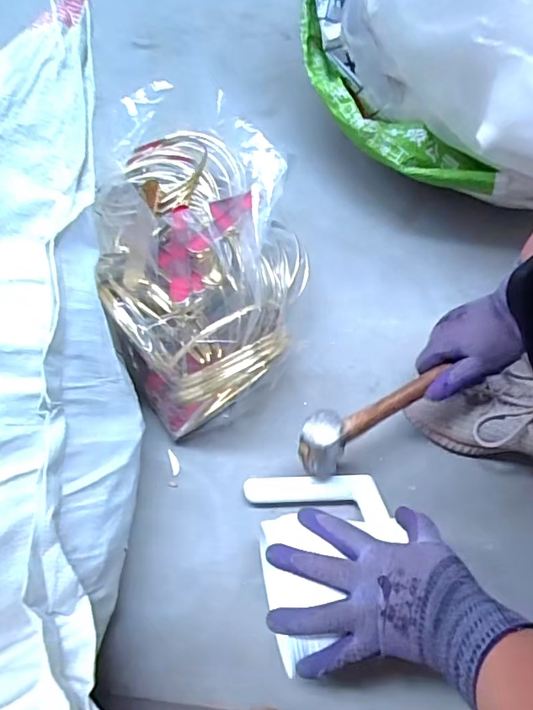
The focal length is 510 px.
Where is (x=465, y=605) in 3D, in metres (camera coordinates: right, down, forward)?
(0.148, 0.186, 0.373)

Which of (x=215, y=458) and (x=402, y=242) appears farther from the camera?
(x=402, y=242)

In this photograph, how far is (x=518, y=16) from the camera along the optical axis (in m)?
0.43

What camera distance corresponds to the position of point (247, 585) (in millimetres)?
549

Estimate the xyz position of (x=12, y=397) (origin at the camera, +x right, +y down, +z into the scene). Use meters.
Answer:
(-0.189, 0.031, 0.379)

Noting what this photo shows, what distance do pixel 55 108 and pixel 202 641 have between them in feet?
1.71

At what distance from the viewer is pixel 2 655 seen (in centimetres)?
37.0

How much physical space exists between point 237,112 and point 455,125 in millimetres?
347

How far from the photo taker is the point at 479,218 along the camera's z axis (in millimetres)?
726

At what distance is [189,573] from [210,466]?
0.12 meters

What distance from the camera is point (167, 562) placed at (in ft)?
1.82

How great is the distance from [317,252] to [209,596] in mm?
437

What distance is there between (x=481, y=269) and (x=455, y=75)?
0.822ft

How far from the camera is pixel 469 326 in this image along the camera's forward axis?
0.50 m

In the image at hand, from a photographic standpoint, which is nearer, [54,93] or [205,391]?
[54,93]

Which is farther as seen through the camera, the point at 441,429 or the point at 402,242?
the point at 402,242

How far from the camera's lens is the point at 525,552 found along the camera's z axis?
1.843 feet

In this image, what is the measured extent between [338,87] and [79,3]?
13.27 inches

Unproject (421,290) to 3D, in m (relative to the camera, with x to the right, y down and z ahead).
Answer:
(0.208, -0.086, 0.677)

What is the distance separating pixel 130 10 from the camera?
2.841 ft

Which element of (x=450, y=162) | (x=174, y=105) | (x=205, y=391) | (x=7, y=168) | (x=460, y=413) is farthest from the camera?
(x=174, y=105)

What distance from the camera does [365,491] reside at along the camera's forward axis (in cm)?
55.5

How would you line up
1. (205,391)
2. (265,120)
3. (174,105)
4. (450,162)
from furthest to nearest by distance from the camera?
(265,120) → (174,105) → (450,162) → (205,391)
